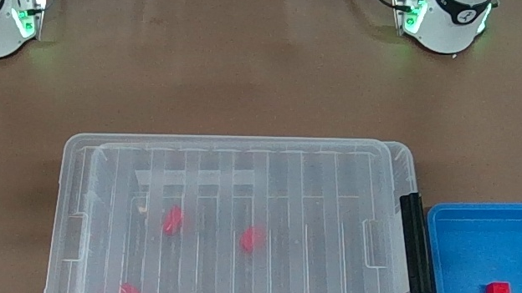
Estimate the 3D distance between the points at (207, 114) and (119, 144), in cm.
30.5
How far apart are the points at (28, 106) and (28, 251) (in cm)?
34.9
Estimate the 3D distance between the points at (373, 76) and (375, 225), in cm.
47.7
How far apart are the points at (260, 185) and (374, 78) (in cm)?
48.5
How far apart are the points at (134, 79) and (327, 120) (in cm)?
45.4
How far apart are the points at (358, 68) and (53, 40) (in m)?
0.725
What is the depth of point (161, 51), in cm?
129.1
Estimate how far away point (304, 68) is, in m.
1.284
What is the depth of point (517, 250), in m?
1.114
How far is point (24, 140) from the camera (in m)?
1.230
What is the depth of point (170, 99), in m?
1.254
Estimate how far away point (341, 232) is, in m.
0.939
